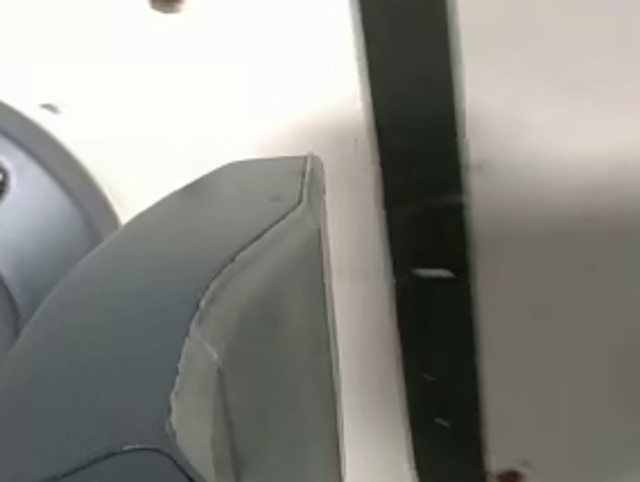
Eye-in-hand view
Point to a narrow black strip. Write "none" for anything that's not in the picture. <421, 225>
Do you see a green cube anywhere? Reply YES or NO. NO.
